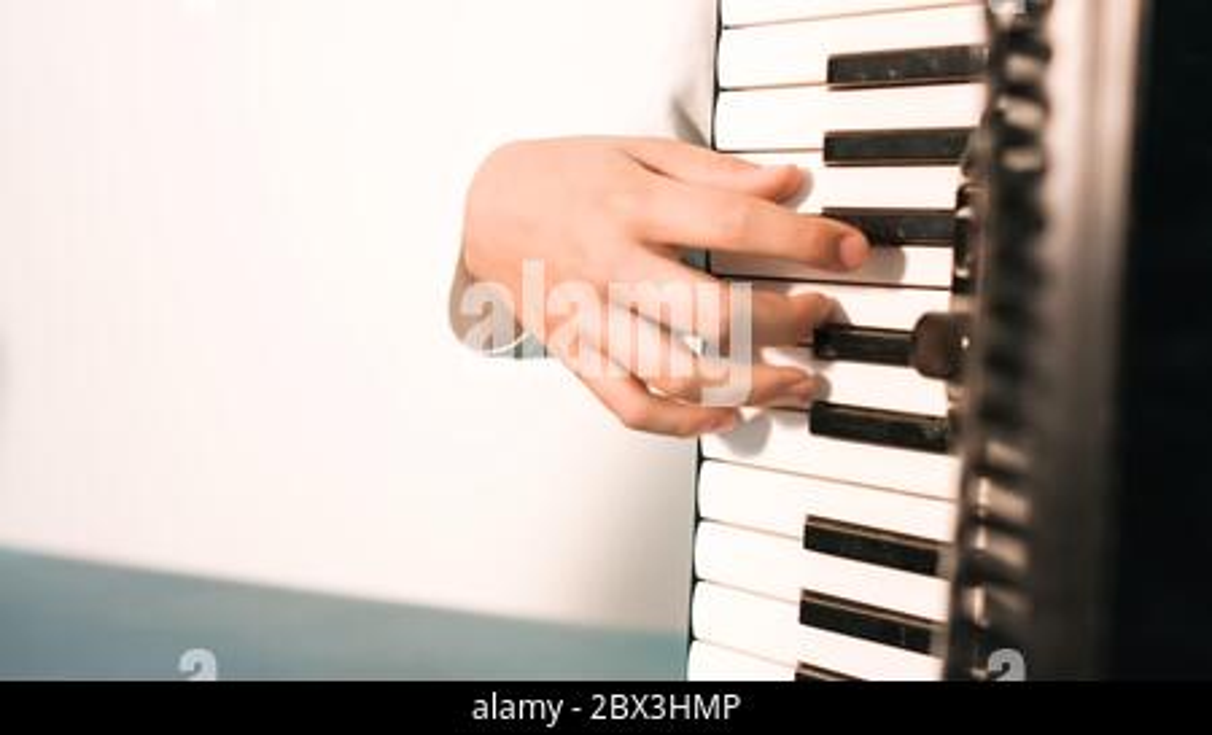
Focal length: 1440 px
1. Any idea how far the black piano key near <909, 68> is from the white piano key near <838, 114> (m)? Just the number.
0.030
2. What's the depth of the black piano key near <909, 68> in this frame (m)? Just the number.
0.482
3. Can you tell how far the spot at pixel <890, 496> is from the camera (m)? Just the number.
0.497
4. Does the white piano key near <838, 114> or the spot at pixel <1094, 12> sit farther from the camera?
white piano key near <838, 114>
5. I want the depth gap: how far behind the spot at pixel <1119, 208> is the spot at pixel <575, 477> (m)? Just the number.
0.292
